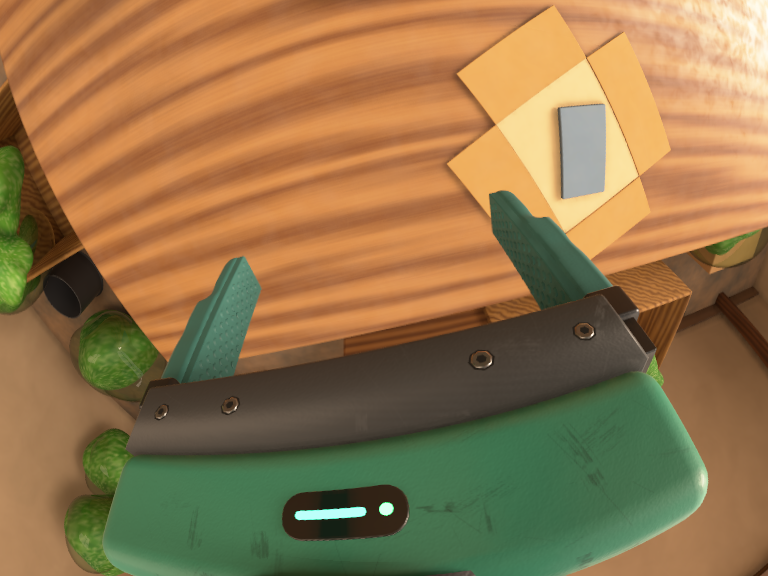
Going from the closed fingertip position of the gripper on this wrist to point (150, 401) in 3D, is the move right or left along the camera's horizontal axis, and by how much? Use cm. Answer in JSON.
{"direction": "left", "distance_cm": 5.0}

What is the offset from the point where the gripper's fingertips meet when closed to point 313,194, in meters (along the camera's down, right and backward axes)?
(-0.106, -0.088, -0.302)

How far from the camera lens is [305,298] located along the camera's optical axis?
1.832ft

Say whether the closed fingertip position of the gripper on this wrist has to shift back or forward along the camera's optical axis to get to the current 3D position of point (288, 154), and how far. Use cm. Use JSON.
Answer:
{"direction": "forward", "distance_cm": 26.5}

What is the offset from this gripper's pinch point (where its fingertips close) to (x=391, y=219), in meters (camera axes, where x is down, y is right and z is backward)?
(-0.076, 0.018, -0.332)

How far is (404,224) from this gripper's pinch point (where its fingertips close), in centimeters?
34.7

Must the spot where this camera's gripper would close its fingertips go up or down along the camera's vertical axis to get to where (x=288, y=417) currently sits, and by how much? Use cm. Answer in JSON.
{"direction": "down", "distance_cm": 4.4}

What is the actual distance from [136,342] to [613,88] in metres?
1.775

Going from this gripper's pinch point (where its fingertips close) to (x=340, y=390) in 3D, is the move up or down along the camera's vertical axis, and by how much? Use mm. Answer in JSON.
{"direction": "down", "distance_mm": 39}

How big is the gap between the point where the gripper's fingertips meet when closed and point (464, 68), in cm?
33.7

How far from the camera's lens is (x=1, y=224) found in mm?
536

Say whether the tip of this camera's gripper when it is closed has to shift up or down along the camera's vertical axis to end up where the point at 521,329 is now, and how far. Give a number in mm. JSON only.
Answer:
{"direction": "down", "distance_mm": 28}

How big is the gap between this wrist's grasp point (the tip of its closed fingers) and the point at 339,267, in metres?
0.380

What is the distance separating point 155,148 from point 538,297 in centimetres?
50.1

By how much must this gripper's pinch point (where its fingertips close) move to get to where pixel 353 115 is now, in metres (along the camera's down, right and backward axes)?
(-0.192, -0.030, -0.241)

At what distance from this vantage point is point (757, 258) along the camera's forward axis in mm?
1508

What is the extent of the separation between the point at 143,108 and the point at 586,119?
0.605 metres

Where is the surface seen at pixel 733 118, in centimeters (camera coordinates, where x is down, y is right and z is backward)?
(-32.2, 66.3, -36.4)

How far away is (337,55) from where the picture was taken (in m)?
0.345

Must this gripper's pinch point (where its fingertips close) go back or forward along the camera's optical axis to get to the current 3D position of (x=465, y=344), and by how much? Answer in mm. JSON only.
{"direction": "back", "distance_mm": 88}
